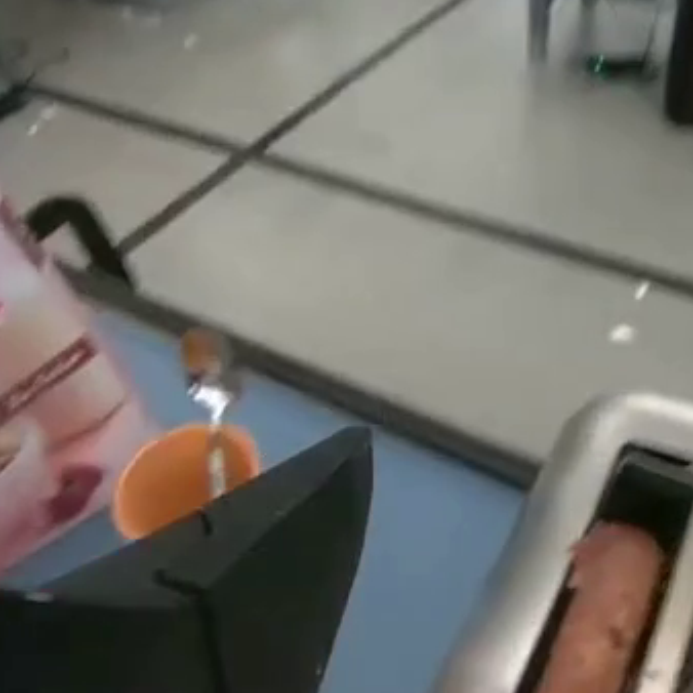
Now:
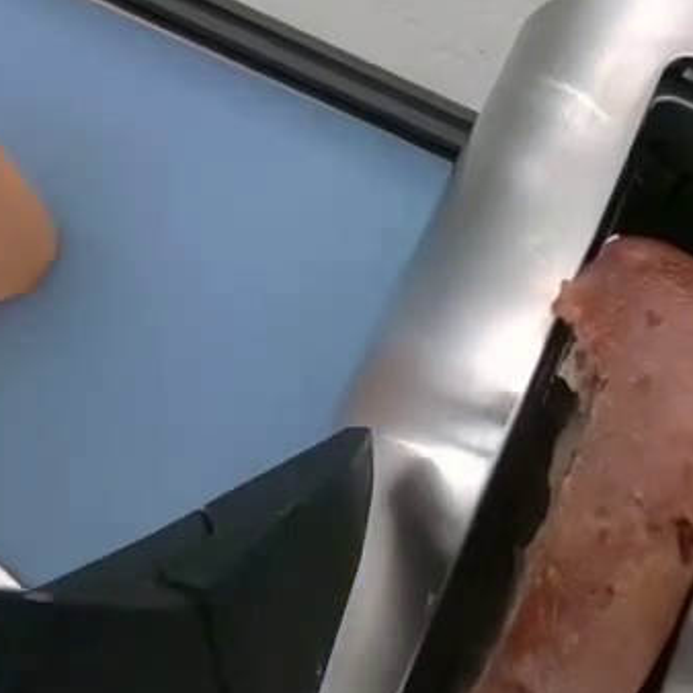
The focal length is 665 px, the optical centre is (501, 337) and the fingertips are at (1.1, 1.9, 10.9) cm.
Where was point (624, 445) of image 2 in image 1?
[591, 601]
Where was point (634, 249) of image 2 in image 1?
[611, 524]
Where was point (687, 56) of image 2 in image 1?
[633, 439]
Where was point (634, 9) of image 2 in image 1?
[608, 418]
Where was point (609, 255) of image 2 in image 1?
[598, 528]
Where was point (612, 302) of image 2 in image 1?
[597, 545]
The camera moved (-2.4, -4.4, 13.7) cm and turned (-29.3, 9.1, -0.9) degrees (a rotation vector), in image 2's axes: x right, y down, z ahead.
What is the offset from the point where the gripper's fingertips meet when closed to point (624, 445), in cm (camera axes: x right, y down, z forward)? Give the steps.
Match in image 1: (591, 601)
Lens distortion: small
Corrected for the turn = (591, 601) rotated by (29.3, -9.1, 0.9) degrees = (479, 247)
Shift in y = 247 - 445 = -198 px
Pixels from centre = 247 - 337 = -90 px
Depth = (focal length * move down - pixels from centre * move ahead) / shift = (665 * (-4.4) - (-90) * 13.7) / (-198) = (-2926 - (-1233)) / (-198) = -1693 / (-198) = 8.6 cm
Right of the camera = (x - centre x) * depth / focal length = (624 - 501) * 8.6 / 665 = 1.6 cm
Down from the camera = (y - centre y) * depth / focal length = (445 - 337) * 8.6 / 665 = 1.4 cm
From the fingertips = (right, down, depth) - fingertips = (1.6, 1.4, 8.6) - (1.1, 1.9, 10.9) = (0.5, -0.5, -2.3) cm
Between the fingers? maybe
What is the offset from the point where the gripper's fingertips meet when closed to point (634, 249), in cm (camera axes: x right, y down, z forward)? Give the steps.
Match in image 1: (611, 524)
Lens distortion: small
Corrected for the turn = (611, 524) rotated by (29.3, -9.1, 0.9) degrees = (501, 176)
Shift in x = 501 - 634 = -133 px
Pixels from centre = 501 - 501 = 0 px
Depth = (focal length * move right - pixels from centre * move ahead) / shift = (665 * (-2.4) - 0 * 13.7) / (-133) = (-1596 - 0) / (-133) = -1596 / (-133) = 12.0 cm
Right of the camera = (x - centre x) * depth / focal length = (634 - 501) * 12.0 / 665 = 2.4 cm
Down from the camera = (y - centre y) * depth / focal length = (249 - 337) * 12.0 / 665 = -1.6 cm
From the fingertips = (right, down, depth) - fingertips = (2.4, -1.6, 12.0) - (1.1, 1.9, 10.9) = (1.3, -3.5, 1.1) cm
Between the fingers? no
